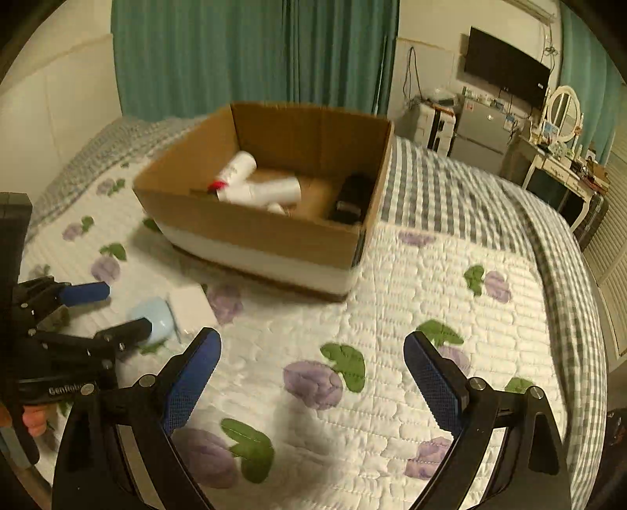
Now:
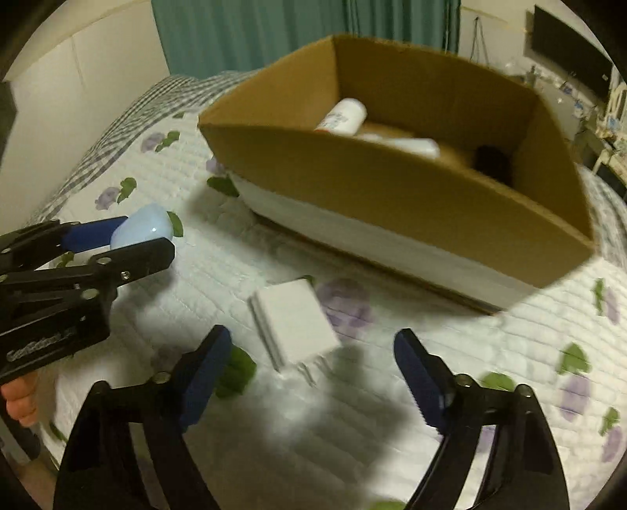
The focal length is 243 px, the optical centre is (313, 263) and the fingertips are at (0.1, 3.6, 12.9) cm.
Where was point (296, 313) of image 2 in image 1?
[192, 306]
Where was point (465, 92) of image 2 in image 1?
[329, 134]
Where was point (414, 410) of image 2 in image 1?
[266, 367]
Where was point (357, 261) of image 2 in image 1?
[236, 272]
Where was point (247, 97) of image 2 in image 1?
[167, 163]
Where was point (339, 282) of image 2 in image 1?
[221, 287]
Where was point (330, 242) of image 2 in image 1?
[219, 261]
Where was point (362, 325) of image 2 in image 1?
[235, 313]
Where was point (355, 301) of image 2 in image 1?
[232, 299]
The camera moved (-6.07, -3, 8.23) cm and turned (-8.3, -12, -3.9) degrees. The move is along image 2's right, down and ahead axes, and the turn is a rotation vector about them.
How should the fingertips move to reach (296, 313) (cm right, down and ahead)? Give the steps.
In image 1: (192, 306)
Lens distortion: noticeable, but triangulation still works here
Without the rotation = (192, 306) rotated by (8.3, 12, 3.9) degrees = (250, 262)
Parallax in y = 262 − 313 = -51 px
Pixels from centre = 262 − 263 = -1 px
Depth = (focal length × move down − pixels from centre × move ahead) ÷ parallax = (243 × (-3) − (-1) × 8.23) ÷ (-51) = (-729 − (-8.23)) ÷ (-51) = -720.77 ÷ (-51) = 14.1 cm
Right of the camera = (x − centre x) × depth ÷ focal length = (296 − 313) × 14.1 ÷ 243 = -1.0 cm
Down from the camera = (y − centre y) × depth ÷ focal length = (313 − 263) × 14.1 ÷ 243 = 2.9 cm
From the fingertips = (right, down, depth) − fingertips = (-1.0, 2.9, 14.1) − (0.1, 3.6, 12.9) = (-1.1, -0.7, 1.2) cm
Between the fingers? maybe
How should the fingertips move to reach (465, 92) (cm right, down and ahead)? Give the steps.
In image 1: (329, 134)
Lens distortion: too large to triangulate
Depth by eye ≈ 15.5 cm
Right of the camera ≈ 14.8 cm
Down from the camera ≈ -16.5 cm
From the fingertips = (right, down, depth) − fingertips = (14.8, -16.5, 15.5) − (0.1, 3.6, 12.9) = (14.7, -20.1, 2.6) cm
Between the fingers? no
